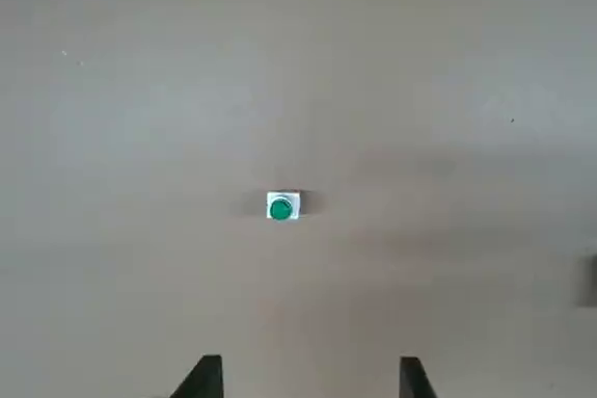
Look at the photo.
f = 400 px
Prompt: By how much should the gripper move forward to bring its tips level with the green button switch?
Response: 11.6 in

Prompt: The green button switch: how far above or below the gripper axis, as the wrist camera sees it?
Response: up 1.9 in

